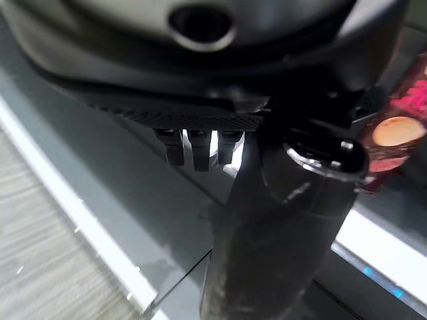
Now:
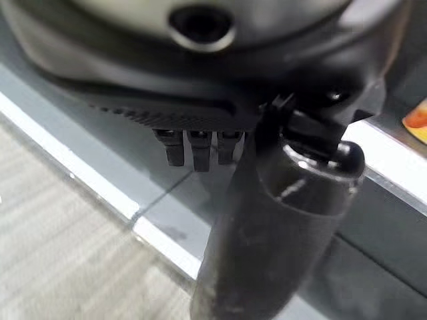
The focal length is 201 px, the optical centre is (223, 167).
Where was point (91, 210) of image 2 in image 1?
[105, 287]
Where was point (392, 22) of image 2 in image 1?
on the gripper
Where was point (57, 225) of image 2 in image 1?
[69, 304]
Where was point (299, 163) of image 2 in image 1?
moved
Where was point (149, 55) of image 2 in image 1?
on the gripper
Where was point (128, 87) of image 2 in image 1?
on the gripper
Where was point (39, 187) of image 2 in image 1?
[59, 257]
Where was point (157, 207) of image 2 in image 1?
[176, 294]
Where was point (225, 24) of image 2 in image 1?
on the gripper
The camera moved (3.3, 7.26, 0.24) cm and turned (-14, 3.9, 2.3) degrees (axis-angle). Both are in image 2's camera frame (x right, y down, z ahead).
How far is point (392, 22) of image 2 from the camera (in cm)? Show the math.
Same point in image 1: it moves with the camera, so can't triangulate
Depth by eye ~ 4.2 cm
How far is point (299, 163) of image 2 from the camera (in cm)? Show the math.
Same point in image 1: it moved, so can't triangulate
Depth by eye ~ 6.0 cm
